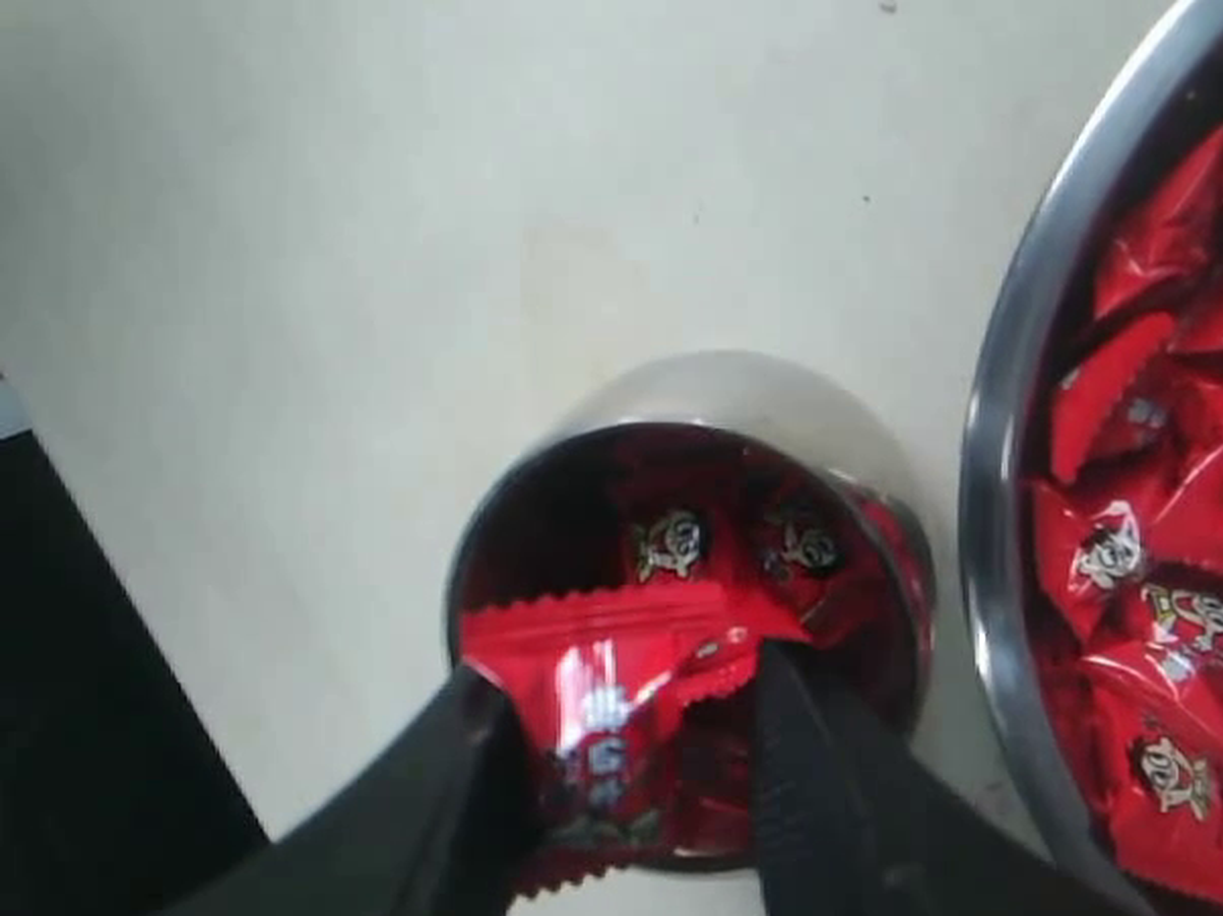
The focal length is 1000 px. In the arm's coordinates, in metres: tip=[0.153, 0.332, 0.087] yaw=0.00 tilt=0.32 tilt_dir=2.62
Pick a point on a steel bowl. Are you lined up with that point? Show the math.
Steel bowl: at (1171, 90)
Going straight down, the gripper lands at: (642, 711)
Error right in the image: about 0.062 m
Error up in the image: about 0.079 m
Image right, in the arm's axes = (cos(yaw), sin(yaw)) = (cos(0.00), sin(0.00)) = (1.000, 0.000)
Image up, in the arm's axes = (-sin(yaw), cos(yaw)) = (0.000, 1.000)
Move = error right * image right + error up * image up = 0.062 * (1.000, 0.000) + 0.079 * (0.000, 1.000) = (0.062, 0.079) m
New position = tip + move = (0.153, 0.332) + (0.062, 0.079) = (0.215, 0.411) m
Distance to move = sqrt(0.062^2 + 0.079^2) = 0.100 m
Lined up (within 0.02 m)? 0.100 >= 0.02, so no
